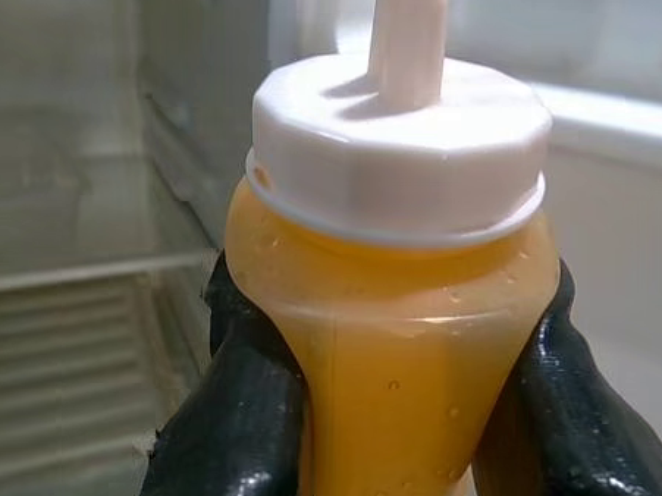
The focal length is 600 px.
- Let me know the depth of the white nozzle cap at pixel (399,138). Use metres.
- Estimated at 0.057 meters.
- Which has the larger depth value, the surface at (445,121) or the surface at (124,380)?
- The surface at (124,380) is deeper.
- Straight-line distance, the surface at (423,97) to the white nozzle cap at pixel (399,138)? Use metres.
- It's about 0.007 meters.
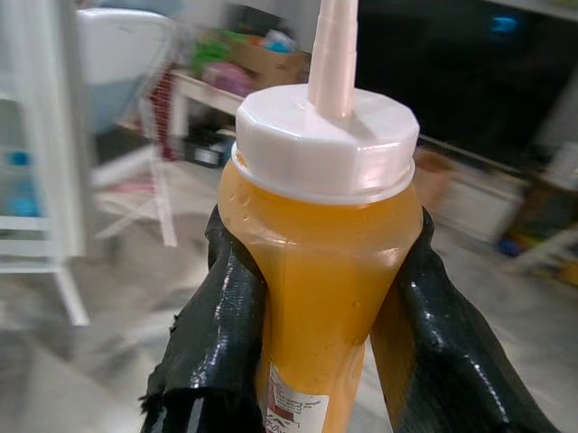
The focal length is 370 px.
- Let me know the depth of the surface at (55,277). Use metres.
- Estimated at 1.060 meters.
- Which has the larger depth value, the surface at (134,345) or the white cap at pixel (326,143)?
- The surface at (134,345) is deeper.
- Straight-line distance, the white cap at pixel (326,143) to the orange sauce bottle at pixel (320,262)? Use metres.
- It's about 0.020 meters.
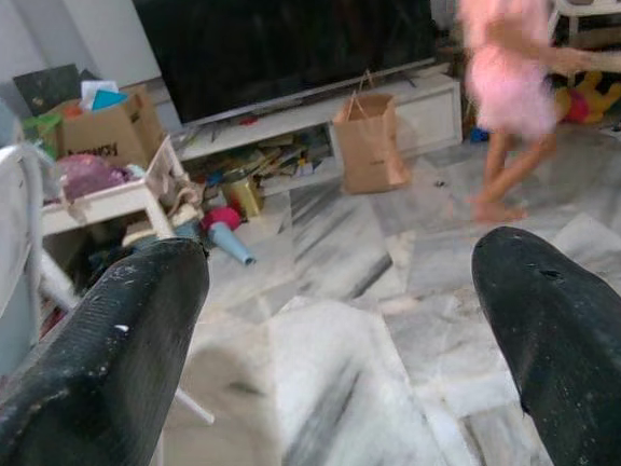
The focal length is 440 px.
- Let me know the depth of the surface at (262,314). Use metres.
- Estimated at 1.312 meters.
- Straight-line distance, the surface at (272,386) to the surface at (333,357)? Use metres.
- It's about 0.168 meters.
